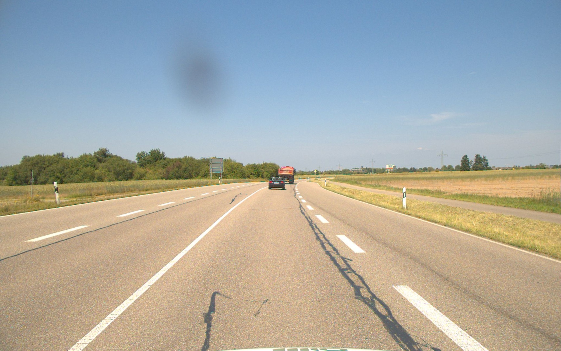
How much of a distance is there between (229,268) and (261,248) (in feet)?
7.42

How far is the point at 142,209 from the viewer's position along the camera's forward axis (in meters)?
19.8

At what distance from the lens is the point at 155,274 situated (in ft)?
23.9

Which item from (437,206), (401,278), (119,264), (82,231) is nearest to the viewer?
(401,278)

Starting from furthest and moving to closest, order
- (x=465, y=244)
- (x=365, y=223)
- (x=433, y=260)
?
1. (x=365, y=223)
2. (x=465, y=244)
3. (x=433, y=260)

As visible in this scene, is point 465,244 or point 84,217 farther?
point 84,217

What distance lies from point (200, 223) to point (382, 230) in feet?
18.4

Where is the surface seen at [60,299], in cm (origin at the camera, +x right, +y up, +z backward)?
(-277, -149, -580)

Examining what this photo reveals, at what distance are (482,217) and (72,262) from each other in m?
15.4

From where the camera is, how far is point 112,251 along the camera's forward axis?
30.6ft

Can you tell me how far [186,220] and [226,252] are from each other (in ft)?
21.8

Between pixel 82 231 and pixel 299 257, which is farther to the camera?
pixel 82 231

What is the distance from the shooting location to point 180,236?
11695 millimetres

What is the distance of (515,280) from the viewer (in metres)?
7.13

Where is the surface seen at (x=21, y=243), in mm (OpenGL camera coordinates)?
(-5740, -1466, -10269)

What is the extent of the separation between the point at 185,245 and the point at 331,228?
205 inches

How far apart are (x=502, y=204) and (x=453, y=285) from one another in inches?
803

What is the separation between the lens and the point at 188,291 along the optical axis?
20.1ft

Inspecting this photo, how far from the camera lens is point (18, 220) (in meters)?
15.2

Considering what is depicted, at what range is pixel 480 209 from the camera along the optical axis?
73.1 ft

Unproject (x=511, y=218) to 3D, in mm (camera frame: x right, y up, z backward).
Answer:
(8134, -1560, -16944)

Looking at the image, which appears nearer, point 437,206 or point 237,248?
point 237,248

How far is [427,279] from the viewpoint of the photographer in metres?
7.26
